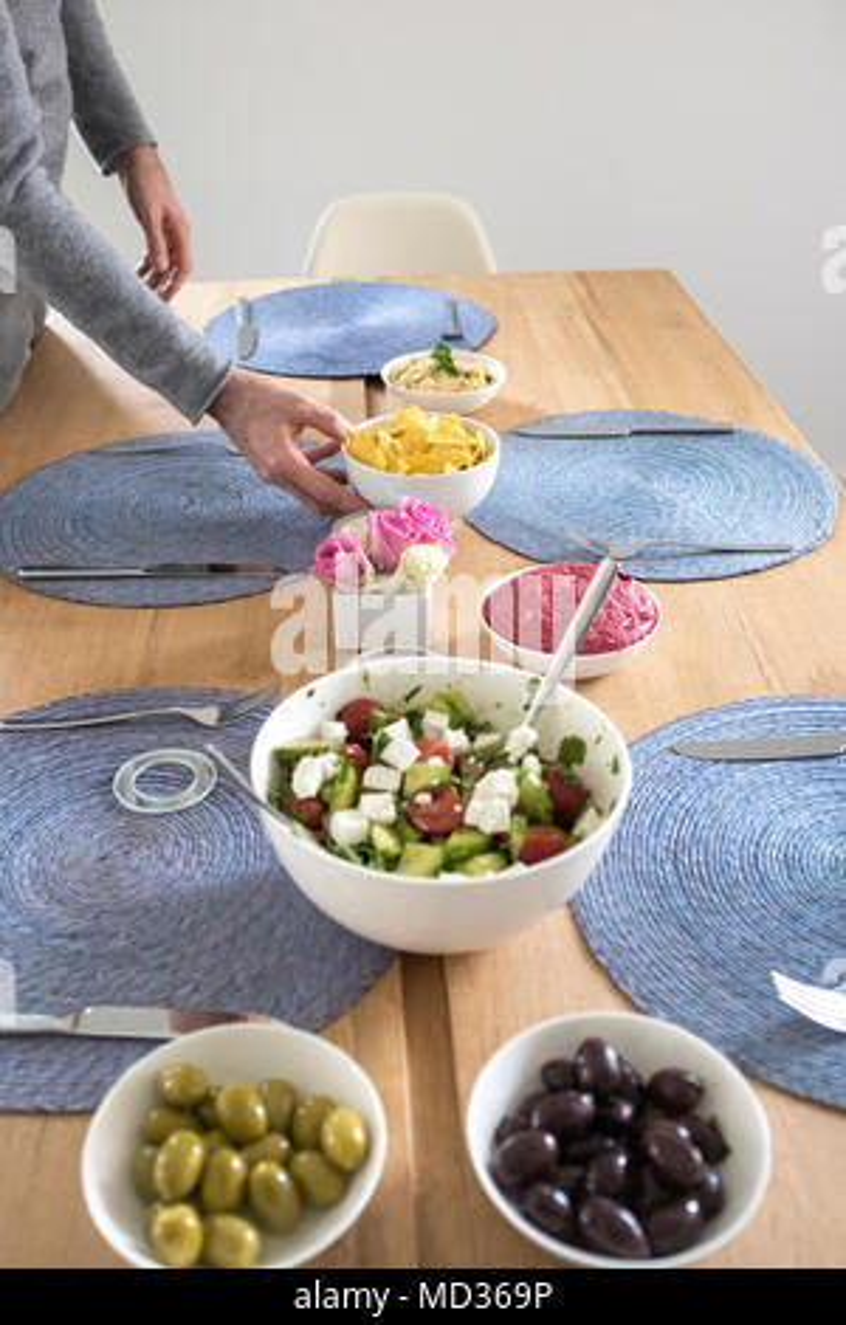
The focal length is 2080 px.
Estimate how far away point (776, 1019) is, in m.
1.171
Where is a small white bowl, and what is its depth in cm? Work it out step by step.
Position in the image: (224, 1067)
Opposite edges: (83, 1168), (376, 1095)
Apparent size = √((376 − 83)² + (1168 − 1095)²) = 302 px
Physical size ≈ 15.4 cm
Depth = focal length × physical size ÷ apparent size = 2080 × 15.4 ÷ 302 = 106.1 cm
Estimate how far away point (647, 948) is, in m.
1.217
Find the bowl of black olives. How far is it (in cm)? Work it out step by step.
Position in the image: (618, 1140)
Opposite edges: (469, 1100), (765, 1182)
Apparent size = √((765 − 469)² + (1182 − 1100)²) = 307 px
Physical size ≈ 15.2 cm
Depth = focal length × physical size ÷ apparent size = 2080 × 15.2 ÷ 307 = 103.0 cm
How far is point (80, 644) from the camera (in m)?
1.561
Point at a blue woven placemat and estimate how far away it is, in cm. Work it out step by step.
Position in the image: (345, 328)
Opposite edges: (207, 336), (494, 319)
Apparent size = √((494 − 207)² + (336 − 319)²) = 288 px
Physical size ≈ 31.3 cm
Depth = focal length × physical size ÷ apparent size = 2080 × 31.3 ÷ 288 = 226.1 cm
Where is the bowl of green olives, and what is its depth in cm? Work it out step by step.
Position in the image: (235, 1151)
Opposite edges: (86, 1191), (382, 1109)
Apparent size = √((382 − 86)² + (1191 − 1109)²) = 307 px
Physical size ≈ 15.4 cm
Depth = focal length × physical size ÷ apparent size = 2080 × 15.4 ÷ 307 = 104.3 cm
